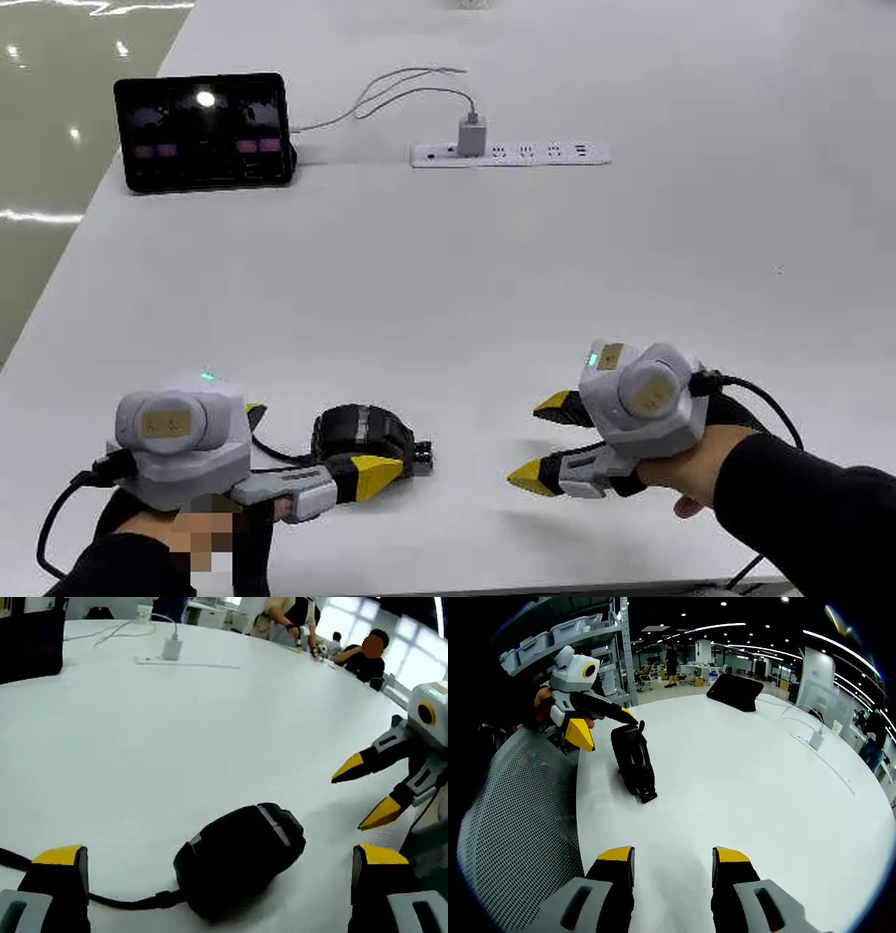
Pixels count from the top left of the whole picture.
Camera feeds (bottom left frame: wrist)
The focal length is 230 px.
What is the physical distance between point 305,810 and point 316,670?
98.3 cm

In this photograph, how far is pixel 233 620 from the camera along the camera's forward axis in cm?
480.0

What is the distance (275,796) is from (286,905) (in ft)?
0.442

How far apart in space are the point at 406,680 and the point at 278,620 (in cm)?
417.1

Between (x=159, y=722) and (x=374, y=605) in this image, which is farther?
(x=374, y=605)

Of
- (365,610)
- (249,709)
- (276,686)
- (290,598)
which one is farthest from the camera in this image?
(365,610)

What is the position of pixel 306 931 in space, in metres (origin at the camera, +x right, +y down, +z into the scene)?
(0.073, 0.153, 0.157)

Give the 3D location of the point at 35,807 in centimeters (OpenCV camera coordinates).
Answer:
(-17.9, 4.6, 16.1)

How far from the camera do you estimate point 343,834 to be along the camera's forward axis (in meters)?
0.255

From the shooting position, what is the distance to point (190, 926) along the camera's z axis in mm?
138

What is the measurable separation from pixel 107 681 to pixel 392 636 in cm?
564.6

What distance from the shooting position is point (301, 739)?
40.3 centimetres

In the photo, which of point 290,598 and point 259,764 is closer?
point 259,764

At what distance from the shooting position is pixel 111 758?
24.0 centimetres

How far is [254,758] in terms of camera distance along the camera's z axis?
317 mm

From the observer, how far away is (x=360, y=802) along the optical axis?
1.027ft

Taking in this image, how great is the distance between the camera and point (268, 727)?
0.403m
